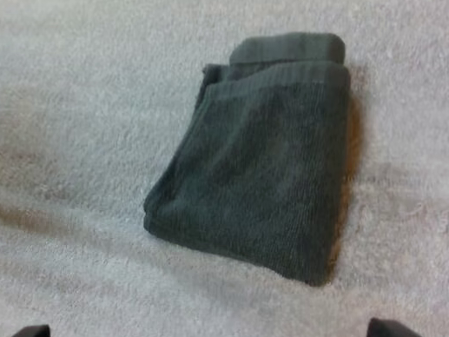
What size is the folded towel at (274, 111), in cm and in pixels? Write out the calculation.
Actual span ~ 15.3 cm
Opposite edges: (230, 256), (299, 32)
Apparent span = sqrt((299 - 230)**2 + (256 - 32)**2) = 234 px
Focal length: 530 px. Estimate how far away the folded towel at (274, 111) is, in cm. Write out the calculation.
Depth = focal length * actual span / apparent span = 530 * 15.3 / 234 = 34.7 cm
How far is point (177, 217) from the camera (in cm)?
34.8
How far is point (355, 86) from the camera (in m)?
0.347
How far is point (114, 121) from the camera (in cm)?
43.8
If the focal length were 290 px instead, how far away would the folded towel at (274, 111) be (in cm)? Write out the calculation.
Depth = focal length * actual span / apparent span = 290 * 15.3 / 234 = 19.0 cm
